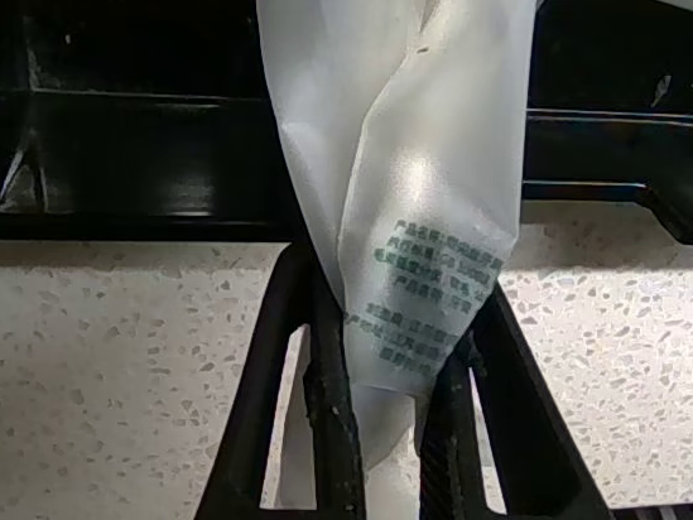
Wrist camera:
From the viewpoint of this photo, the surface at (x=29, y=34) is 157 millimeters away.
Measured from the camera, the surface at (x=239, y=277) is 206 millimeters away.
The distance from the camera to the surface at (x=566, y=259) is 221 millimeters.
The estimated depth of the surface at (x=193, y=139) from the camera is 159 millimeters.
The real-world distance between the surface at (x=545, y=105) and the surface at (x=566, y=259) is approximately 54 millimeters.
